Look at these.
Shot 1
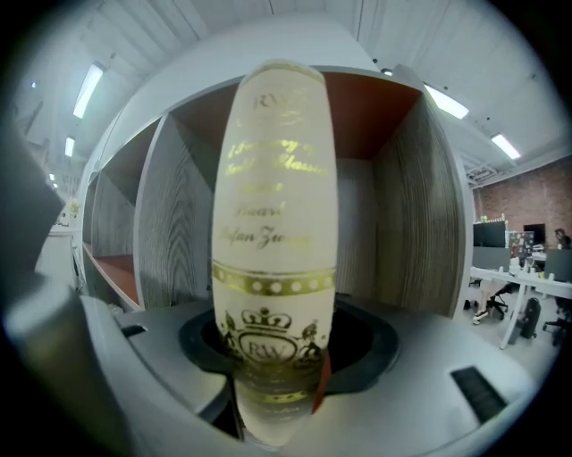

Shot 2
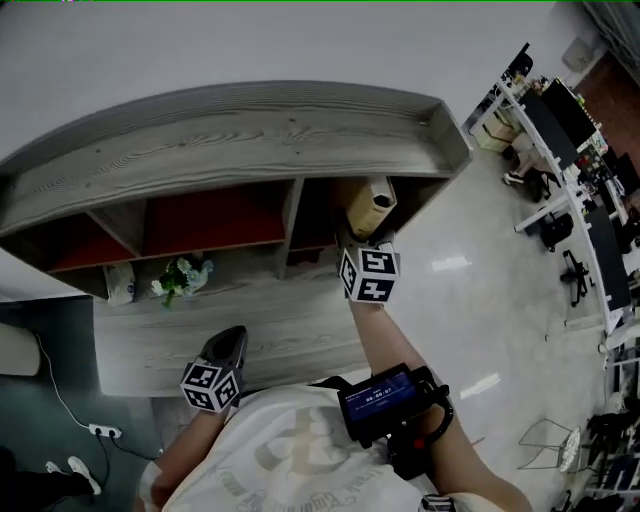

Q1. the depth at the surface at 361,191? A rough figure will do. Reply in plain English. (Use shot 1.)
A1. Maybe 177 mm.

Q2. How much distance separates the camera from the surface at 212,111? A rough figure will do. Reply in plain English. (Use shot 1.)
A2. 109 mm or so.

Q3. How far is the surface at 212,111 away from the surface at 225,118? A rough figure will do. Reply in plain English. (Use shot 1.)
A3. Close to 17 mm.

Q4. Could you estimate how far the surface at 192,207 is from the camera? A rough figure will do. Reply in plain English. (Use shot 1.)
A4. Approximately 153 mm.

